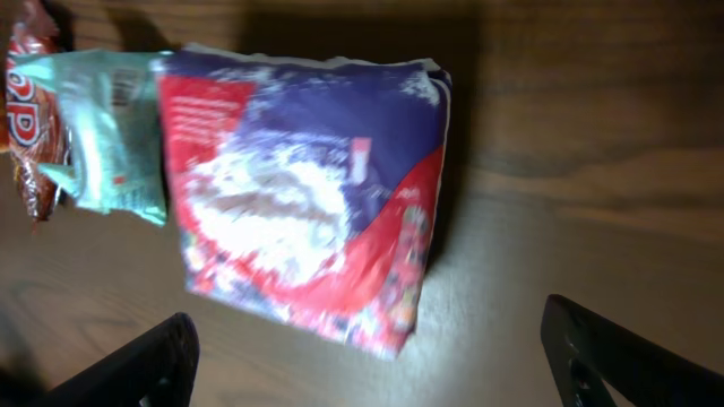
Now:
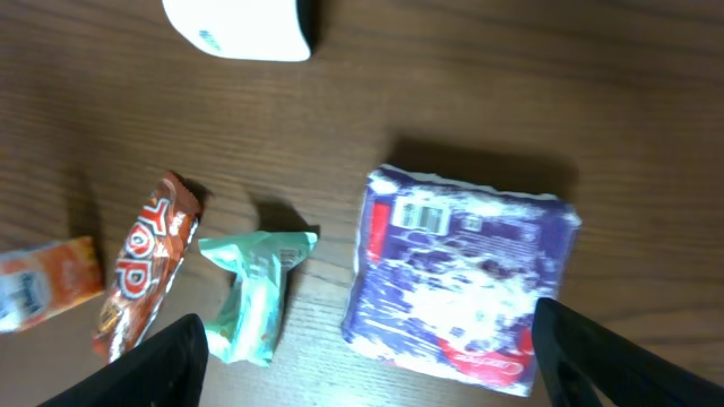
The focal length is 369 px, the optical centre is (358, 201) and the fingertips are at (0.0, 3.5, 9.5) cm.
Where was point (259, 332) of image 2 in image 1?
[105, 174]
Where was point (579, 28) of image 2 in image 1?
out of view
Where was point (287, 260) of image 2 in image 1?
[124, 81]
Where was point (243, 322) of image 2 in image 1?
[79, 159]
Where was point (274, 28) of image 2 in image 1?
out of view
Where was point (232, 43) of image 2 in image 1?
out of view
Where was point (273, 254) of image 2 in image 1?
[101, 73]
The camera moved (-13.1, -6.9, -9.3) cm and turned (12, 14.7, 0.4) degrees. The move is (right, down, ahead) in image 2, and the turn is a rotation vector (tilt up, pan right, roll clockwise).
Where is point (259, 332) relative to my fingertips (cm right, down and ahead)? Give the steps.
Match in image 1: (105, 174)
Lens distortion: small
Without the rotation = (105, 174) rotated by (-12, -14.7, -0.4) degrees = (-72, 258)
Parallax in x = -72 − 259 = -331 px
Pixels from centre = -72 − 358 = -430 px
Depth = (focal length × move right − pixels from centre × move ahead) / parallax = (369 × (-13.1) − (-430) × (-9.3)) / (-331) = (-4833.9 − 3999) / (-331) = -8832.9 / (-331) = 26.7 cm
Right of the camera = (x − centre x) × depth / focal length = (259 − 358) × 26.7 / 369 = -7.2 cm
Down from the camera = (y − centre y) × depth / focal length = (332 − 201) × 26.7 / 369 = 9.5 cm
From the fingertips = (right, down, depth) − fingertips = (-7.2, 9.5, 26.7) − (0.0, 3.5, 9.5) = (-7.2, 6.0, 17.2) cm
Between the fingers? no
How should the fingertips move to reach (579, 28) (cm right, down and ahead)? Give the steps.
Match in image 1: out of view, so can't triangulate
Estimated depth ≈ 25.1 cm
Right of the camera ≈ 15.3 cm
Down from the camera ≈ -12.0 cm
From the fingertips = (right, down, depth) − fingertips = (15.3, -12.0, 25.1) − (0.0, 3.5, 9.5) = (15.3, -15.5, 15.6) cm
Between the fingers? no
